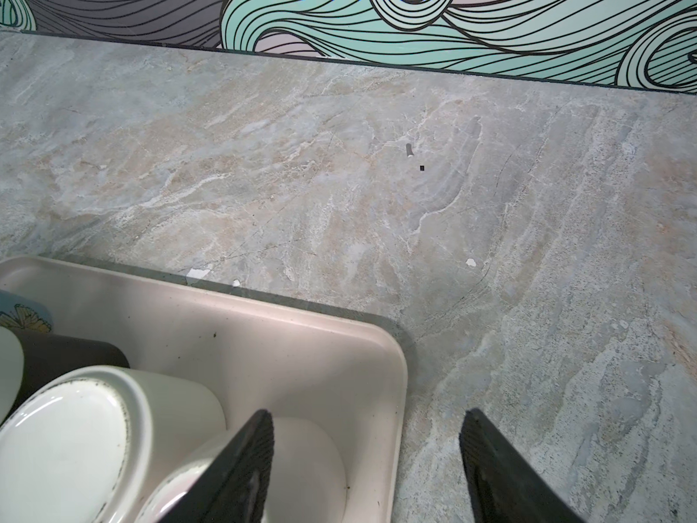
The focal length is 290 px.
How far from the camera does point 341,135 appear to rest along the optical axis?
0.337m

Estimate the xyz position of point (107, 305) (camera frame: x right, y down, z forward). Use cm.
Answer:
(-20.6, 3.5, 26.6)

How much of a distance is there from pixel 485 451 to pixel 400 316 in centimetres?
16.6

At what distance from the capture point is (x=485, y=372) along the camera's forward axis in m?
0.216

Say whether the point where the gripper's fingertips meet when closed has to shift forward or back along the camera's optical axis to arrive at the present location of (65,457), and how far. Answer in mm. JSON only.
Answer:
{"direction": "forward", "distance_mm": 49}

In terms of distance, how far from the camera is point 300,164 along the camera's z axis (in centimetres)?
32.3

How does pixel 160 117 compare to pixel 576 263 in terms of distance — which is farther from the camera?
pixel 160 117

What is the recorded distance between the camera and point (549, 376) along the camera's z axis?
211 millimetres

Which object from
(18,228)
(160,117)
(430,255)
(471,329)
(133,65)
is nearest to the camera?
(471,329)

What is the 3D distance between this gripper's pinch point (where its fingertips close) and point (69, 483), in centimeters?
14.2

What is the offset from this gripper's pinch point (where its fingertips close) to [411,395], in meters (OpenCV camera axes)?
(0.042, 0.043, 0.120)

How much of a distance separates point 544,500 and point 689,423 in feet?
0.790

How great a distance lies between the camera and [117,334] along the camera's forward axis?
0.836 feet

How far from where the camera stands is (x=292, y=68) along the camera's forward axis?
15.69 inches

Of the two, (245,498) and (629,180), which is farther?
(629,180)

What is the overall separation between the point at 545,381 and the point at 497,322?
0.049m

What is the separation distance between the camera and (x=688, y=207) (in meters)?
0.258

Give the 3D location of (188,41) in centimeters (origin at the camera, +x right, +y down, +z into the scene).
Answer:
(-24.6, -32.0, 46.7)

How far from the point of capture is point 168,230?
301mm

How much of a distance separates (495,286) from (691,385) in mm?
145

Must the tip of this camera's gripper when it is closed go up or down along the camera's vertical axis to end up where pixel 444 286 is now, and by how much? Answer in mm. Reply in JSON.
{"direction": "up", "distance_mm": 29}

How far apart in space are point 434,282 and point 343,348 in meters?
0.093

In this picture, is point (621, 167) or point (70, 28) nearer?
point (621, 167)

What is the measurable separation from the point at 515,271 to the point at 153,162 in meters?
0.391

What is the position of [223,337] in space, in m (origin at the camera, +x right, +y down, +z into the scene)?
(-0.099, 0.058, 0.244)

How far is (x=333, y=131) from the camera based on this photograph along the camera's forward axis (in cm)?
34.1

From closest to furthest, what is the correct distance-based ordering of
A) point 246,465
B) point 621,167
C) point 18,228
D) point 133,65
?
1. point 246,465
2. point 621,167
3. point 18,228
4. point 133,65
